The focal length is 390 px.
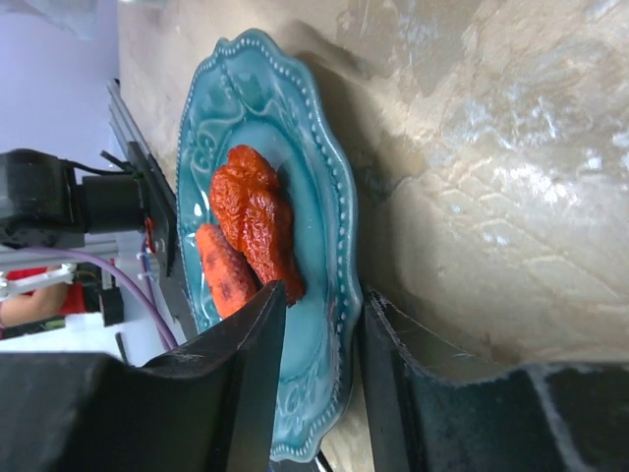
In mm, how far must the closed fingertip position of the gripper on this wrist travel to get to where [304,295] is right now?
17

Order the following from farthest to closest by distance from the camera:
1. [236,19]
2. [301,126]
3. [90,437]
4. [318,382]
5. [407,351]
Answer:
[236,19] → [318,382] → [301,126] → [407,351] → [90,437]

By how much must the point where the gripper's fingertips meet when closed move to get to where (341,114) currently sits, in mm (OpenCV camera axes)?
(9, -67, 0)

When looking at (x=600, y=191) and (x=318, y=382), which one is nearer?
(x=600, y=191)

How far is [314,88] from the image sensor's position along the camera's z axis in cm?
12.6

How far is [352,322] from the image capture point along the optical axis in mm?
125

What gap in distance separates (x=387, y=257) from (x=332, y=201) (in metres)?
0.030

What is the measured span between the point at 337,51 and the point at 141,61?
37.3cm

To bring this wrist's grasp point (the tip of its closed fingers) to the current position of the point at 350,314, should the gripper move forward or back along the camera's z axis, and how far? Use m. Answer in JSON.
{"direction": "back", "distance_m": 0.025}

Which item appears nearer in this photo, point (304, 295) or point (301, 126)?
point (301, 126)

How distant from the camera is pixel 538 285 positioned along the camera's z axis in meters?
0.094

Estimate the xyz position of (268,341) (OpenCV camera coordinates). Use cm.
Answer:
(-1.4, 2.6, 10.2)

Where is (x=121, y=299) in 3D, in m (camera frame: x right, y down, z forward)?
(-0.414, 0.118, 0.790)

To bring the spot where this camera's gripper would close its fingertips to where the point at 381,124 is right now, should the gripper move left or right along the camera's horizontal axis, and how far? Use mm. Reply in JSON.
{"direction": "right", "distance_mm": 22}

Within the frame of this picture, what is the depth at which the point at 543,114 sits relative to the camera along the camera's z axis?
0.292 ft

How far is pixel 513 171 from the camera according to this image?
96 mm

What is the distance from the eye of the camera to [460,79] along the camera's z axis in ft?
0.346

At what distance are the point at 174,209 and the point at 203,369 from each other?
1.100ft

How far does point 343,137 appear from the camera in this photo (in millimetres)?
150

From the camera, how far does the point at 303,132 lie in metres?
0.133

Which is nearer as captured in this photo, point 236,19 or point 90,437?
point 90,437

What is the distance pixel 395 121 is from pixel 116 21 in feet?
1.998

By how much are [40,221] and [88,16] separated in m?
0.181

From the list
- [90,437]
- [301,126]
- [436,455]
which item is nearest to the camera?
[90,437]

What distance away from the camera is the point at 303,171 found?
154 mm

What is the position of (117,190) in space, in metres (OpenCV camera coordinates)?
(-0.213, -0.054, 0.399)

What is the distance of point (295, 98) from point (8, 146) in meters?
0.658
